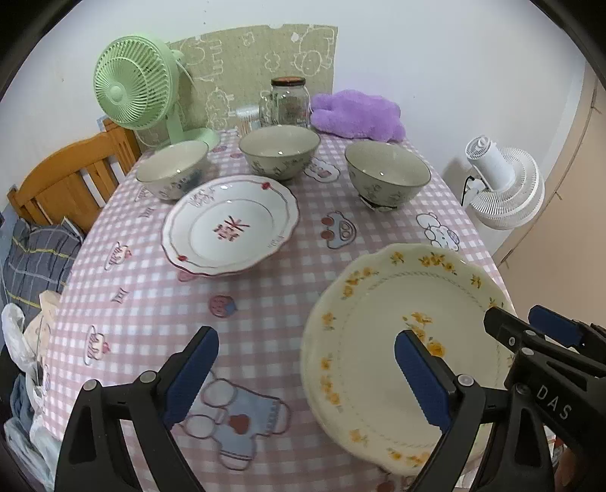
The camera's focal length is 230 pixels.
Range to pixel (457, 219)?
A. 16 centimeters B. 33 centimeters
B

How far is pixel (270, 135) from where the picture was taken?
A. 17 centimeters B. 4 centimeters C. 8 centimeters D. 36 centimeters
D

How much is the distance from pixel (457, 219) to pixel (270, 135)?
A. 21 centimeters B. 35 centimeters
B

depth from camera for pixel (286, 281)
A. 100 centimeters B. 64 centimeters C. 26 centimeters D. 40 centimeters
C

Checking: how far is pixel (355, 282) from my camera right now?
A. 11 centimeters B. 21 centimeters
B

Depth estimate for pixel (260, 137), please.
A. 18 centimeters B. 35 centimeters C. 69 centimeters D. 9 centimeters
B

Answer this for the image: pixel (306, 138) closer to the camera than pixel (415, 193)?
A. No B. Yes
A

Tell me the distance between pixel (260, 137) and pixel (286, 281).
A. 26 centimeters B. 117 centimeters C. 12 centimeters D. 55 centimeters
A

